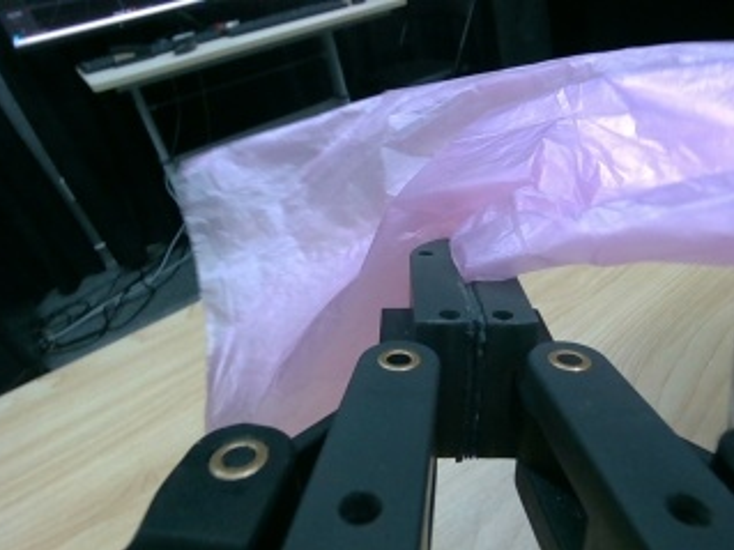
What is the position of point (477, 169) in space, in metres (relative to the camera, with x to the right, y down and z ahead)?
(0.030, -0.029, 0.135)

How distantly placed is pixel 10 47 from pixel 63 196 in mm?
499

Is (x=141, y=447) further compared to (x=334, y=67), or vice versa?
(x=334, y=67)

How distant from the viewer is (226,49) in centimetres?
150.3

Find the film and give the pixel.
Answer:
(617, 173)

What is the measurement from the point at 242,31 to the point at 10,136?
0.861 meters

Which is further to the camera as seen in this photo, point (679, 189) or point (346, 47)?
point (346, 47)

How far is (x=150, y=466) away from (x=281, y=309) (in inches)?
10.15

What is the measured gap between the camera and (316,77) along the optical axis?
2121mm

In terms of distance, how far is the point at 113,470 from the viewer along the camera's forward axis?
1.153ft

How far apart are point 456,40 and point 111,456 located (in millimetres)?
2135

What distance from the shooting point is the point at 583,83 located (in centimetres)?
14.4

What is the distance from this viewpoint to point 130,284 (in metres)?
1.956

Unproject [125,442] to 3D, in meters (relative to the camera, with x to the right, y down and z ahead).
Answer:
(-0.171, 0.120, 0.371)

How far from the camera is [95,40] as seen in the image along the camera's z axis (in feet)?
5.539

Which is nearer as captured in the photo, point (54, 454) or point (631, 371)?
point (631, 371)

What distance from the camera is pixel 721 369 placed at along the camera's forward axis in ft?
0.965

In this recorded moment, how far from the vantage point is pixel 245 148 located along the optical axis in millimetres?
180
